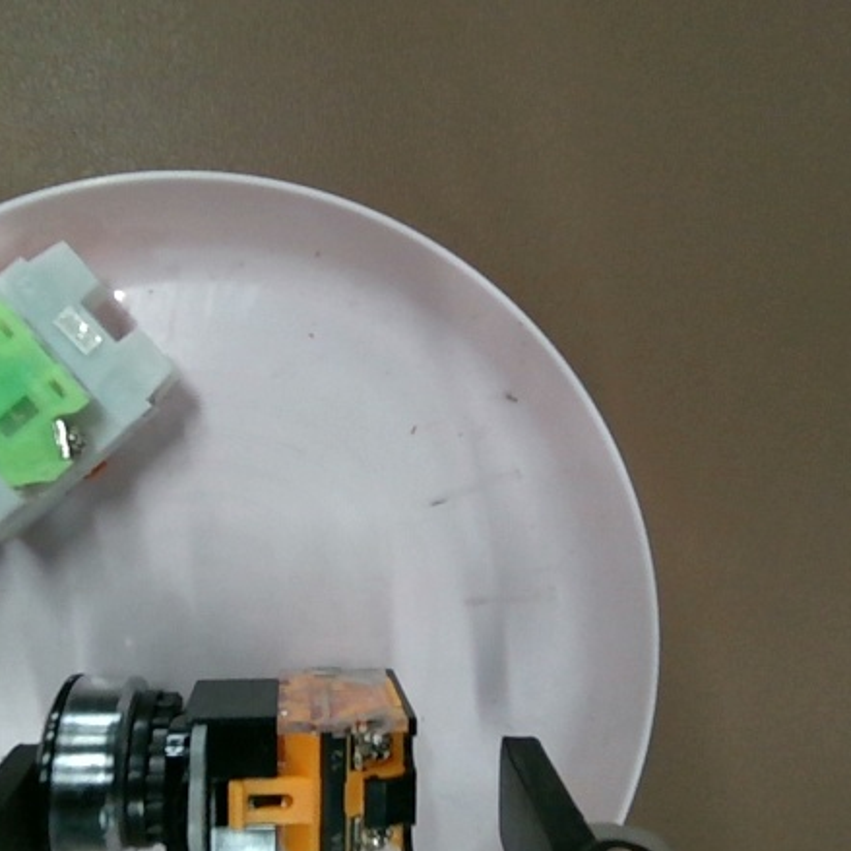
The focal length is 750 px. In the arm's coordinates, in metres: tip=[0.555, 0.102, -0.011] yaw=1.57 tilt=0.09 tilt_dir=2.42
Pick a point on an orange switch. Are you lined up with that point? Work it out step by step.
Orange switch: at (287, 782)
Going straight down, the gripper lands at: (282, 757)
Error right in the image ≈ 0.002 m
Error up in the image ≈ 0.009 m (measured in the arm's xy plane; from this camera angle, the point appears below the landing spot)
Image right, in the arm's axes = (cos(yaw), sin(yaw)) = (cos(1.57), sin(1.57)) = (0.001, 1.000)
Image up, in the arm's axes = (-sin(yaw), cos(yaw)) = (-1.000, 0.001)
Move = error right * image right + error up * image up = 0.002 * (0.001, 1.000) + 0.009 * (-1.000, 0.001) = (-0.009, 0.002) m
New position = tip + move = (0.555, 0.102) + (-0.009, 0.002) = (0.546, 0.104) m
Length of the move = sqrt((-0.009)^2 + 0.002^2) = 0.009 m
Lined up (within 0.02 m)? 0.009 < 0.02, so yes
